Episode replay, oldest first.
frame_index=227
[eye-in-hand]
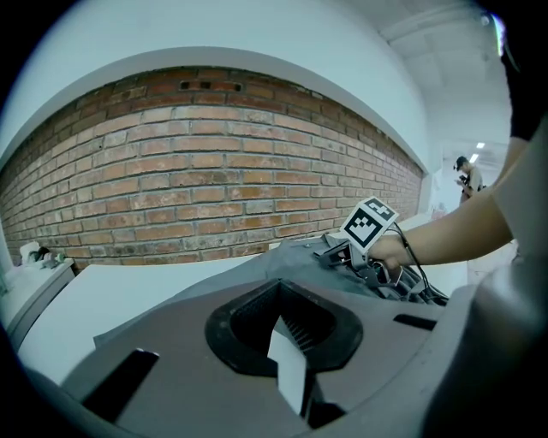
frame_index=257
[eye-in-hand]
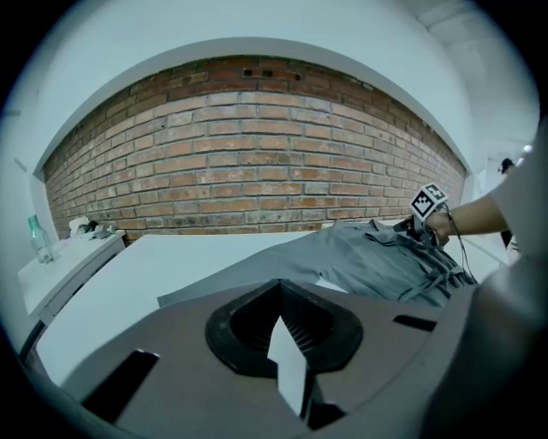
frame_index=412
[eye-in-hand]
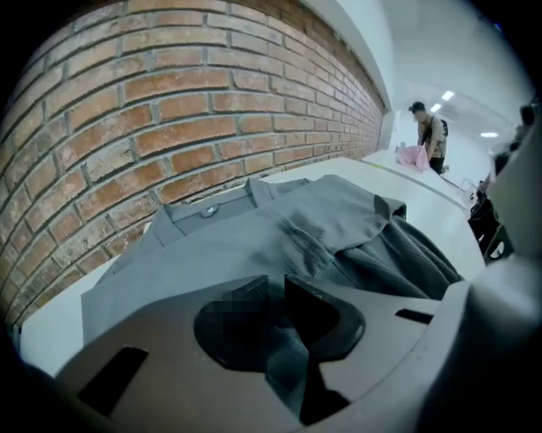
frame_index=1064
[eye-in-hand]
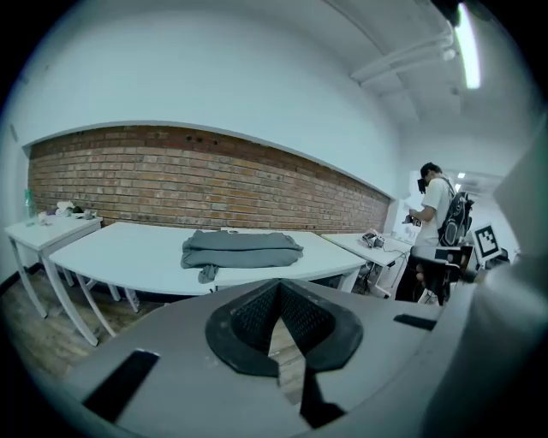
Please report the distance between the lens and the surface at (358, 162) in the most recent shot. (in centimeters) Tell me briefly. Roughly 127.3 centimetres.
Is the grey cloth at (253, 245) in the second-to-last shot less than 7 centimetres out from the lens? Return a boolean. False
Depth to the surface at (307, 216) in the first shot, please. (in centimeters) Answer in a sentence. The surface at (307, 216) in the first shot sits about 61.0 centimetres away.
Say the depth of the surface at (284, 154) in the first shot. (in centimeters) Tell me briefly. Around 49.0 centimetres.
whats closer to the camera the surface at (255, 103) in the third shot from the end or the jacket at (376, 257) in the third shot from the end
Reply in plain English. The jacket at (376, 257) in the third shot from the end, it seems.
